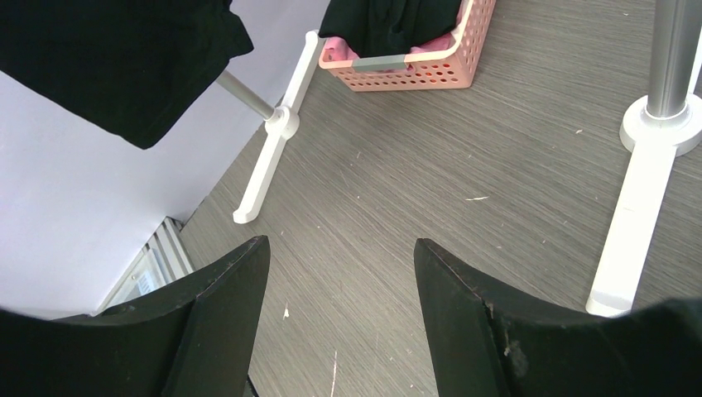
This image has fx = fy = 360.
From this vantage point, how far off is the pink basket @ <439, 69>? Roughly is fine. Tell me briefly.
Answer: The pink basket @ <439, 69> sits about 44 cm away.
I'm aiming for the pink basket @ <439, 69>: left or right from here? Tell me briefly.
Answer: I'm going with right.
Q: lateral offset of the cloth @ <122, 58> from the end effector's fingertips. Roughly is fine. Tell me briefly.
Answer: I'd say 22 cm left.
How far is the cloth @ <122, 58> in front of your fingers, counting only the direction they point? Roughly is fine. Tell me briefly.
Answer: Estimated 25 cm.
